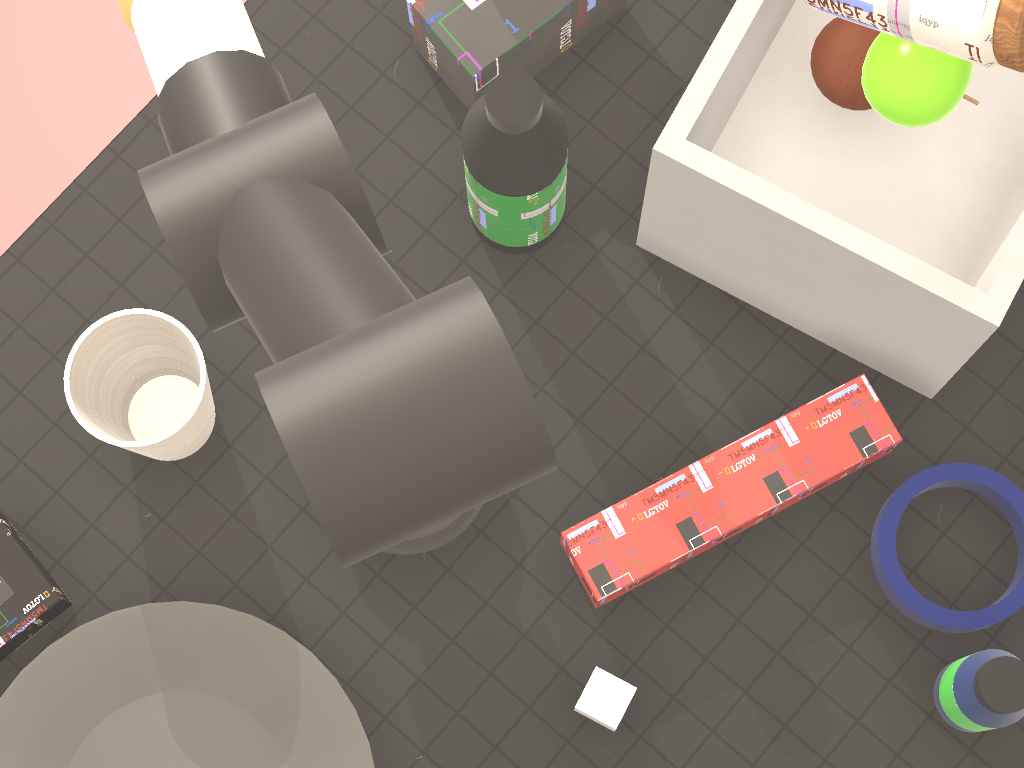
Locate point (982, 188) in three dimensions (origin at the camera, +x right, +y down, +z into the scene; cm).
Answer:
(28.7, -11.9, 116.2)

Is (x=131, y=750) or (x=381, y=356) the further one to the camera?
(x=131, y=750)

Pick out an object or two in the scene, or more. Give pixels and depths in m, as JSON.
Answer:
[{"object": "cube", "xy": [605, 699], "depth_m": 1.072}, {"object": "bottle", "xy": [515, 164], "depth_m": 1.022}]

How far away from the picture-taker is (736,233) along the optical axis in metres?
1.047

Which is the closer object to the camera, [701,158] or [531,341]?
[701,158]

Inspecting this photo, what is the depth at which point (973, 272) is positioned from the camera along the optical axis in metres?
1.149

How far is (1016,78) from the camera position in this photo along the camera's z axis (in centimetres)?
117.8

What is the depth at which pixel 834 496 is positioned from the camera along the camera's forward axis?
1.123 meters

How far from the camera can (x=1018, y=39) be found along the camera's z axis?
970 millimetres

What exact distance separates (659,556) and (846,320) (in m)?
0.172

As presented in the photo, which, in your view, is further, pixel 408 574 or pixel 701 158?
pixel 408 574

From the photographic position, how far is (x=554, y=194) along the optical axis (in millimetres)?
1080

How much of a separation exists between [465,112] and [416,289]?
11.8 cm

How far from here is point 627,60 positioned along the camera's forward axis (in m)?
1.187

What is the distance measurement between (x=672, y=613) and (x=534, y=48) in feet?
1.138

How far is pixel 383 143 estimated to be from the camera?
1.176 metres

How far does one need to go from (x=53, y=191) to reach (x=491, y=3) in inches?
42.99

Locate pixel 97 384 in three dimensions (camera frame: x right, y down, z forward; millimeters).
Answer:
(-236, 0, 1082)
